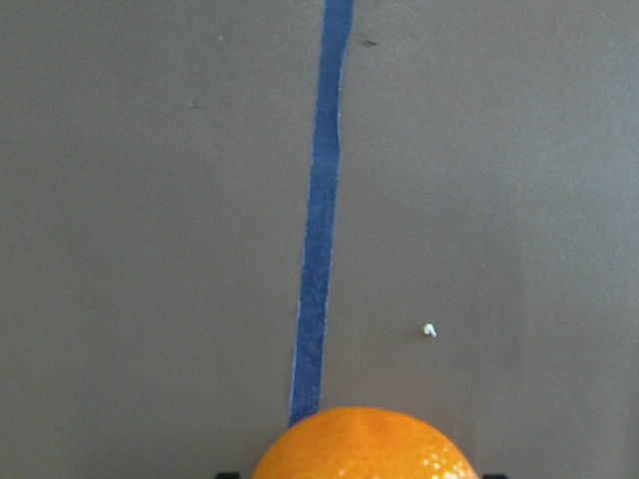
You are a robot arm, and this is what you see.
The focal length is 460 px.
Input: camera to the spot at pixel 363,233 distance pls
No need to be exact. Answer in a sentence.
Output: The spot at pixel 363,233 is at a depth of 0.16 meters.
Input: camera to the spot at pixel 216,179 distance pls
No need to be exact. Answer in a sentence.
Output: The spot at pixel 216,179 is at a depth of 0.16 meters.
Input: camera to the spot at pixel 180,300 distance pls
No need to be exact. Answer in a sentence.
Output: The spot at pixel 180,300 is at a depth of 0.16 meters.
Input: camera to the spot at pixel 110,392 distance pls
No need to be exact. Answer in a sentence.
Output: The spot at pixel 110,392 is at a depth of 0.16 meters.
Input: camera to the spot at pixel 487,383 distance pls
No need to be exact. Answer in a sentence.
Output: The spot at pixel 487,383 is at a depth of 0.16 meters.
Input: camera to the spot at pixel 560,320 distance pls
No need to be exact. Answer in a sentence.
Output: The spot at pixel 560,320 is at a depth of 0.16 meters.
